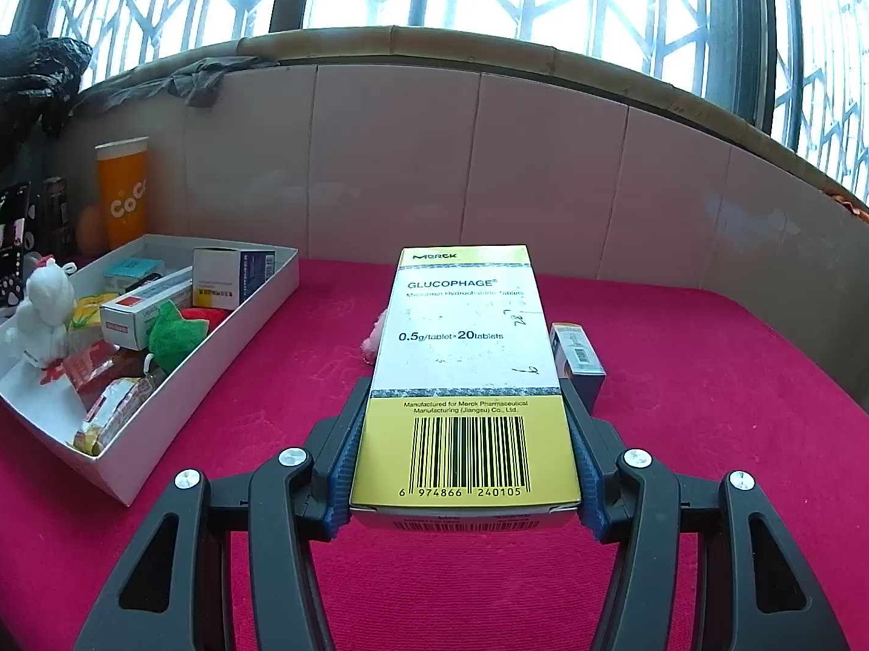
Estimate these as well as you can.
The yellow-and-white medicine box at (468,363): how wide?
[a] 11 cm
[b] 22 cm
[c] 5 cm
[c] 5 cm
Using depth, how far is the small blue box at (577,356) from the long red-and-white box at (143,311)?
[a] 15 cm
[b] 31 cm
[b] 31 cm
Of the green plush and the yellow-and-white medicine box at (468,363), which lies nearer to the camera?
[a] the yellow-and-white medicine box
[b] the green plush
[a] the yellow-and-white medicine box
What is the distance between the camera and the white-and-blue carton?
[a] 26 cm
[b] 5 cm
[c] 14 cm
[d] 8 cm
[a] 26 cm
